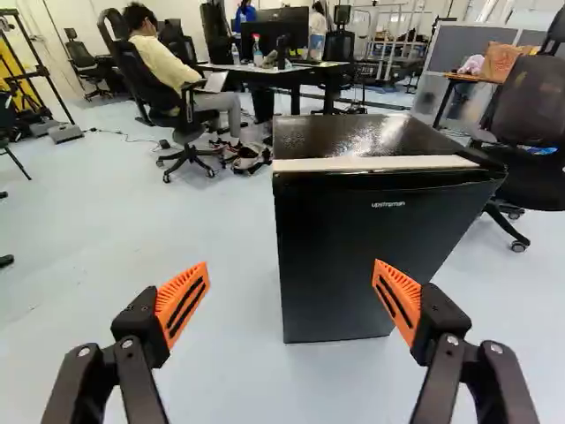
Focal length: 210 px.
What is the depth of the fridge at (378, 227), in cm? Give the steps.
True span ~ 45.6 cm
Opposite edges: (277, 230), (471, 225)
Span in pixels = sqrt((471 - 277)**2 + (230 - 225)**2) = 194 px
Distance from the camera = focal length * true span / span in pixels = 210 * 45.6 / 194 = 49.4 cm
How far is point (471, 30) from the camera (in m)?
2.47
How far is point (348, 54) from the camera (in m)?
2.43
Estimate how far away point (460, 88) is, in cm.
268.5
